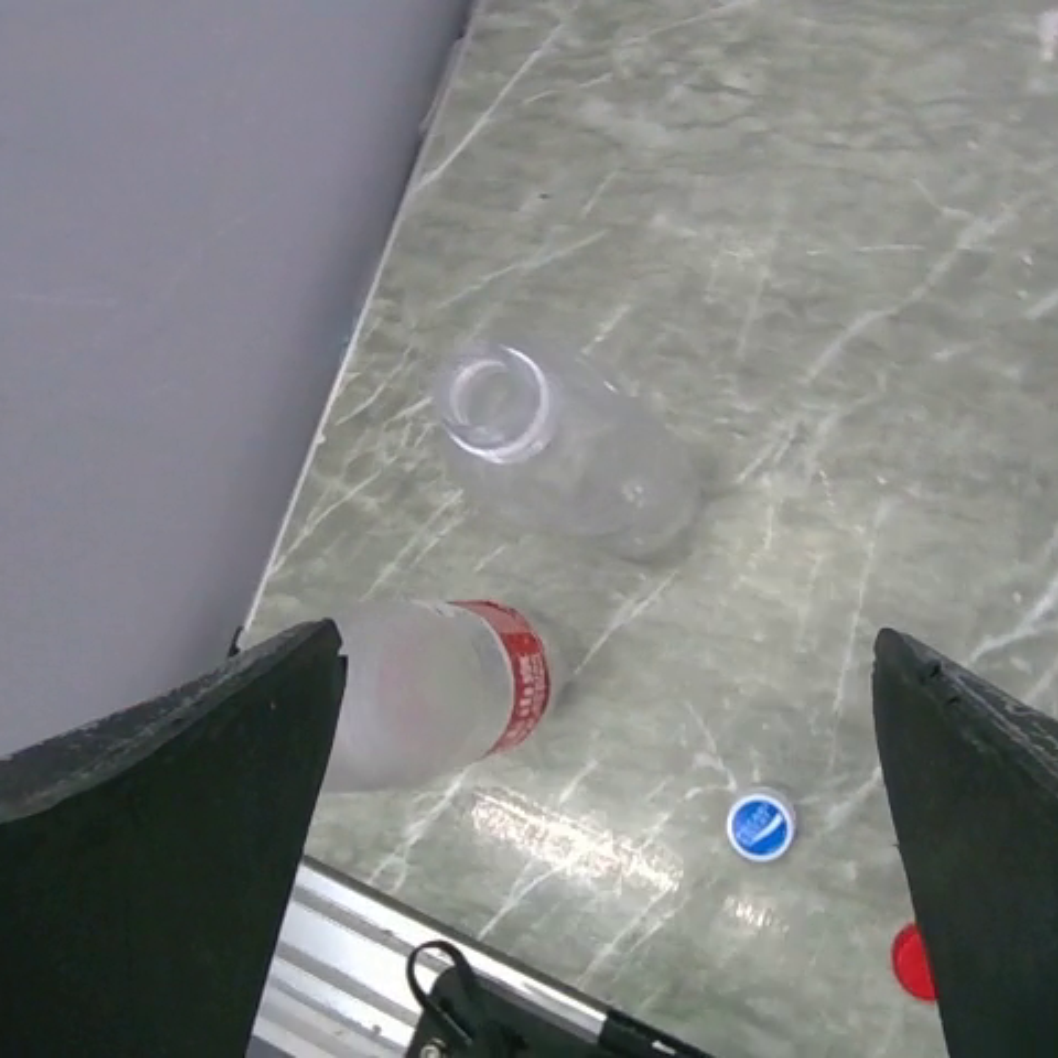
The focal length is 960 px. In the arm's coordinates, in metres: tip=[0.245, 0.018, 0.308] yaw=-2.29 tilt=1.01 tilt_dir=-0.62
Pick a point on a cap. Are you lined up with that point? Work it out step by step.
Cap: pixel (761, 821)
Where the gripper would land, going straight down: (740, 646)
Offset right in the picture ≈ 0.011 m
Offset up in the picture ≈ -0.076 m
Picture right, in the arm's axes = (cos(yaw), sin(yaw)) = (cos(-2.29), sin(-2.29)) = (-0.659, -0.752)
Picture up, in the arm's axes = (-sin(yaw), cos(yaw)) = (0.752, -0.659)
Move = offset right × picture right + offset up × picture up = 0.011 × (-0.659, -0.752) + (-0.076) × (0.752, -0.659) = (-0.064, 0.042) m
Target = tip + move = (0.245, 0.018) + (-0.064, 0.042) = (0.181, 0.060) m
Length of the move = √((-0.064)² + 0.042²) = 0.077 m
Lined up (within 0.02 m)? 0.077 ≥ 0.02, so no
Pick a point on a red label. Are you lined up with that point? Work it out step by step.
Red label: pixel (508, 622)
Where the gripper would land, going straight down: (740, 646)
Offset right in the picture ≈ -0.090 m
Offset up in the picture ≈ 0.009 m
Picture right, in the arm's axes = (cos(yaw), sin(yaw)) = (cos(-2.29), sin(-2.29)) = (-0.659, -0.752)
Picture up, in the arm's axes = (-sin(yaw), cos(yaw)) = (0.752, -0.659)
Move = offset right × picture right + offset up × picture up = -0.090 × (-0.659, -0.752) + 0.009 × (0.752, -0.659) = (0.066, 0.062) m
Target = tip + move = (0.245, 0.018) + (0.066, 0.062) = (0.311, 0.080) m
Length of the move = √(0.066² + 0.062²) = 0.091 m
Lined up (within 0.02 m)? 0.091 ≥ 0.02, so no
